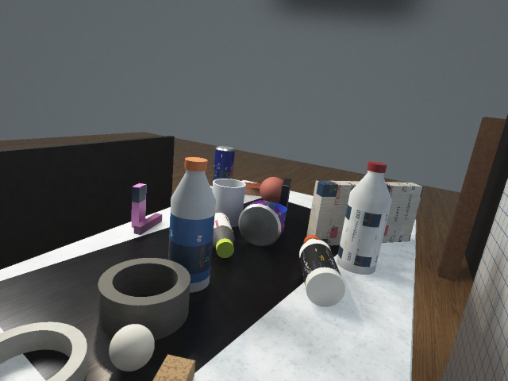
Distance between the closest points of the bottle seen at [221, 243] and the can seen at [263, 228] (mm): 14
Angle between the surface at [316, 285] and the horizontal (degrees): 90
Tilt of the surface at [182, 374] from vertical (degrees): 89
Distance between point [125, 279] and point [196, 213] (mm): 124
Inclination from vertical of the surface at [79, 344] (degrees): 90
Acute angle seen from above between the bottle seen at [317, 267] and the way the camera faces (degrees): 1
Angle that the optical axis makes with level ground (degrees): 16
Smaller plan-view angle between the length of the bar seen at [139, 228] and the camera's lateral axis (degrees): 75
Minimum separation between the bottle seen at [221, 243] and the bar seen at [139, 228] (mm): 99
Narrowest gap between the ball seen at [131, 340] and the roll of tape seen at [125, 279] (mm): 9
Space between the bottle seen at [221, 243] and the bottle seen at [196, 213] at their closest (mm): 43
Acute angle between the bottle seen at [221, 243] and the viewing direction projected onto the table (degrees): 13
